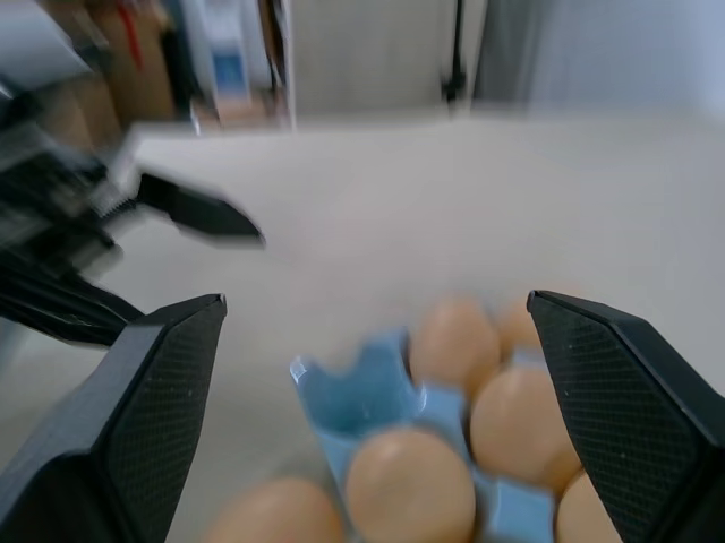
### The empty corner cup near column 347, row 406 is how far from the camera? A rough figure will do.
Approx. 19cm.

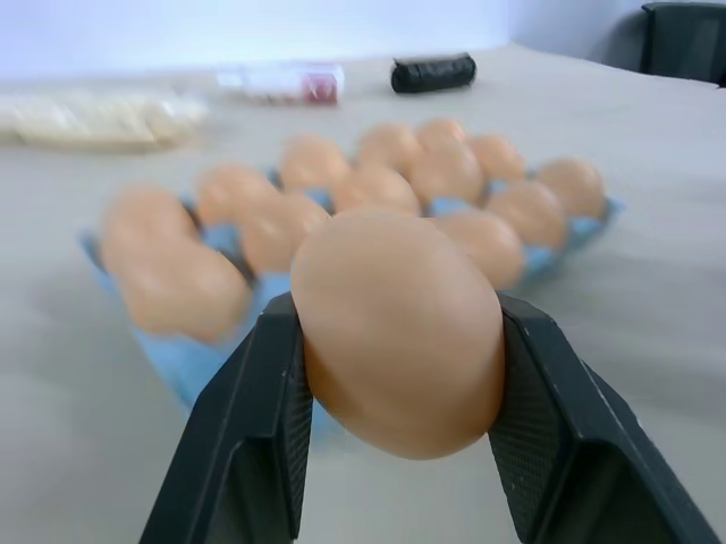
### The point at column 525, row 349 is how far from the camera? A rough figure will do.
Approx. 7cm.

